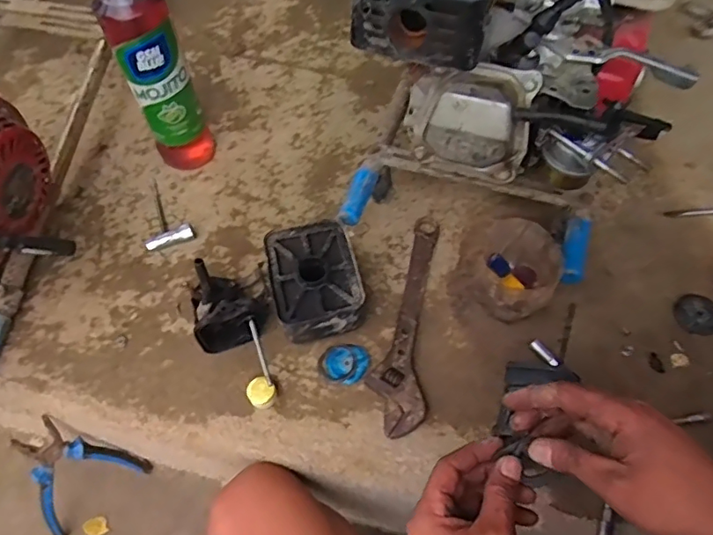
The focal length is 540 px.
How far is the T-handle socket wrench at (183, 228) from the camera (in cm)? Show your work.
Opposite edges: (154, 181), (154, 251)
Real span across the view ≈ 9.7 cm
Apparent span = 251 - 181 = 70 px
Depth = focal length * real span / apparent span = 540 * 9.7 / 70 = 74.8 cm
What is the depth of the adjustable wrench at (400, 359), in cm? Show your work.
Opposite edges: (418, 219), (403, 437)
Real span across the view ≈ 26.6 cm
Apparent span = sqrt((418 - 403)^2 + (437 - 219)^2) = 219 px
Depth = focal length * real span / apparent span = 540 * 26.6 / 219 = 65.6 cm
